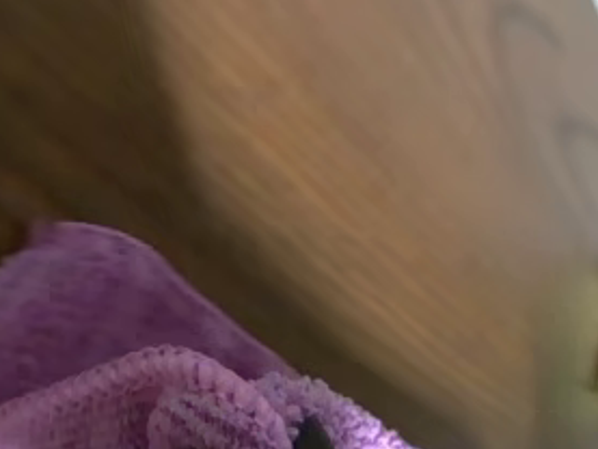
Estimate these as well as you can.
The camera is separated from the surface at 3,383 by 14.8 centimeters.
From where the picture was taken, the surface at 46,67 is about 15.7 centimeters away.
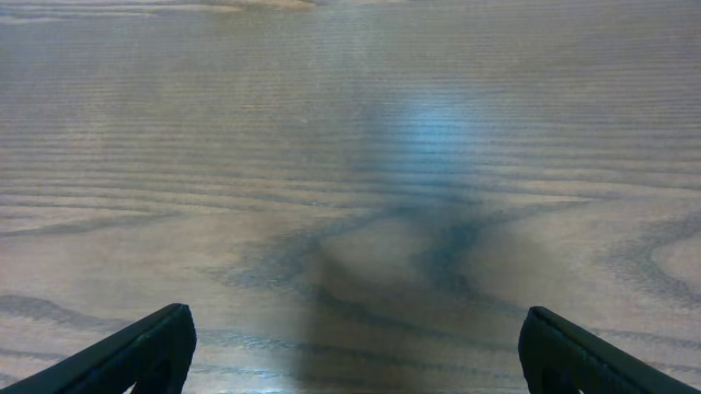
The camera is separated from the surface at 358,212 by 21.8 centimeters.
From where the picture was taken, the surface at 582,170 is about 22.0 centimeters away.
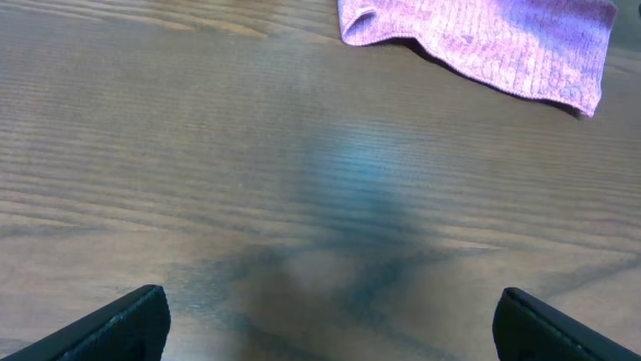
The camera is separated from the surface at 428,54 by 31.7 centimeters.
From where the picture was taken, the surface at 267,235 is about 22.7 centimeters away.
